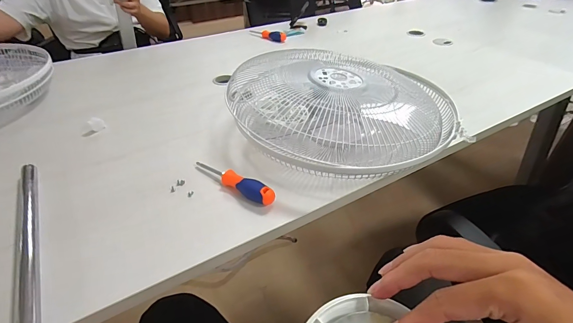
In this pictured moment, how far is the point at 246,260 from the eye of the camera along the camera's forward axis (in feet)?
4.479

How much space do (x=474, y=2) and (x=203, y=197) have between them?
6.707 feet

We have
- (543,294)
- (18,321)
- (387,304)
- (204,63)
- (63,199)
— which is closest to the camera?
(543,294)

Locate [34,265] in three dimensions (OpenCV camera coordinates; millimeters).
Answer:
(-344, 142, 433)

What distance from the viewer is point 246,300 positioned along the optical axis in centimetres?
119.2

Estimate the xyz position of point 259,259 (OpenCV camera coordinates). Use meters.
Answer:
(-0.114, 0.418, 1.360)

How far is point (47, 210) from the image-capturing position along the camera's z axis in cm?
51.9

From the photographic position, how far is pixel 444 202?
1617mm

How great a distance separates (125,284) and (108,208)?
0.526 ft

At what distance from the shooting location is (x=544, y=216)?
0.713 meters

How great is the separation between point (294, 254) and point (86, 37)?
1351 millimetres

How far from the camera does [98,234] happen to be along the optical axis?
0.488 metres

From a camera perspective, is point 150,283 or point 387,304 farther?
point 150,283

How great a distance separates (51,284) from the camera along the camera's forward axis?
417 mm

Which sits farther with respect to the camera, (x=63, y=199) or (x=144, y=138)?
(x=144, y=138)

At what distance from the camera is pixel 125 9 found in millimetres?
1194

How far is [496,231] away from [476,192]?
38.7 centimetres

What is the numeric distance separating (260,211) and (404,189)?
1516 millimetres

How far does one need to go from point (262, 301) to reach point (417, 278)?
109.2 cm

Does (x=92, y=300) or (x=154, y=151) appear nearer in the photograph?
(x=92, y=300)

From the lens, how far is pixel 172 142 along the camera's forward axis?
2.275 feet

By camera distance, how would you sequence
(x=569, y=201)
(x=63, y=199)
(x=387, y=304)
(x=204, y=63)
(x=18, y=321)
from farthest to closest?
(x=204, y=63)
(x=569, y=201)
(x=63, y=199)
(x=18, y=321)
(x=387, y=304)

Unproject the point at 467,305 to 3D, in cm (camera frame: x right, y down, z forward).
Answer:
(10.2, 8.1, 18.0)
